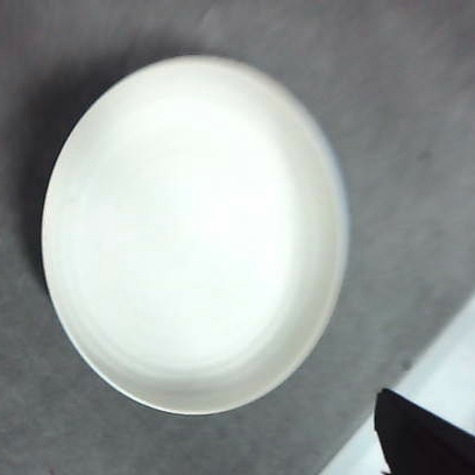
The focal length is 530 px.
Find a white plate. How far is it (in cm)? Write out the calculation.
Position in the image: (195, 224)
Endpoints: (160, 408), (229, 61)
Size in pixels = sqrt((229 - 160)**2 + (408 - 61)**2) = 354 px
Physical size ~ 21.2 cm
Depth = focal length * physical size / size in pixels = 530 * 21.2 / 354 = 31.7 cm
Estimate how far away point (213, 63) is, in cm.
31.2
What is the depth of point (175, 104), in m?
0.316
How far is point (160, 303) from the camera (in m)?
0.332
